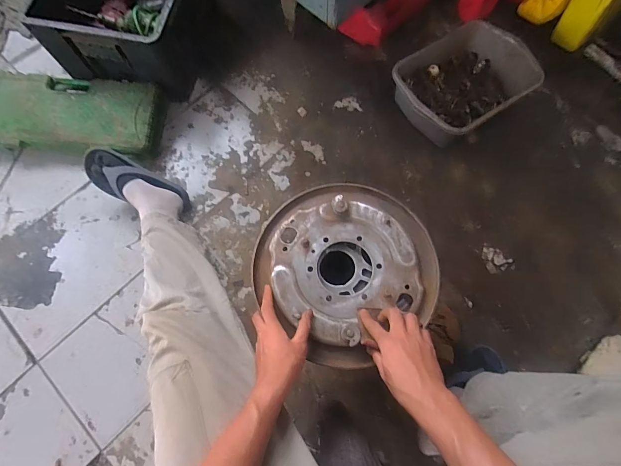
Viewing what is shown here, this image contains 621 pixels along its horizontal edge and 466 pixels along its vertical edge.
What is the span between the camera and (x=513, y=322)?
2.579ft

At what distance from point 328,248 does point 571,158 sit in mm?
738

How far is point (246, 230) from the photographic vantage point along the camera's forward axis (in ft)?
2.857

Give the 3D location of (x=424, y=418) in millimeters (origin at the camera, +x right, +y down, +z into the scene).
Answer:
(129, 210, 379)

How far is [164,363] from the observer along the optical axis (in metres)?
0.481

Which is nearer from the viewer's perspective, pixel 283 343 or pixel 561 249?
pixel 283 343

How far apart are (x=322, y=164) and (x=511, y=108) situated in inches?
21.18

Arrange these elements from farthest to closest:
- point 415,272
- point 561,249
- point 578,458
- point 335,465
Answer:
point 561,249 > point 415,272 > point 335,465 > point 578,458

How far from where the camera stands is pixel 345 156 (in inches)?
36.58

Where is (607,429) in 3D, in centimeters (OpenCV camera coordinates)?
(30.2, 20.0, 34.2)

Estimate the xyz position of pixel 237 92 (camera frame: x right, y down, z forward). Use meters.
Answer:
(-0.216, -0.414, 0.991)

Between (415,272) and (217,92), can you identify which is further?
(217,92)

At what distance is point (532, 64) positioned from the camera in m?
0.822

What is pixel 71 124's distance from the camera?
2.902ft

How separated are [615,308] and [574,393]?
23.17 inches

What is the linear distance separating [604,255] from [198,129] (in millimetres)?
1110

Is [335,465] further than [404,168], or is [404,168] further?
[404,168]

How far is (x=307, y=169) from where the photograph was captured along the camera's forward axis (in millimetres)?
921

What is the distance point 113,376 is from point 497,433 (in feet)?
2.541

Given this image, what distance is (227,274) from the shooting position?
836 mm

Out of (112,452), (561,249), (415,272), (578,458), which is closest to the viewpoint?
(578,458)

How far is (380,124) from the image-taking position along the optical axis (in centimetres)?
94.8

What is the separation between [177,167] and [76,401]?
1.973ft
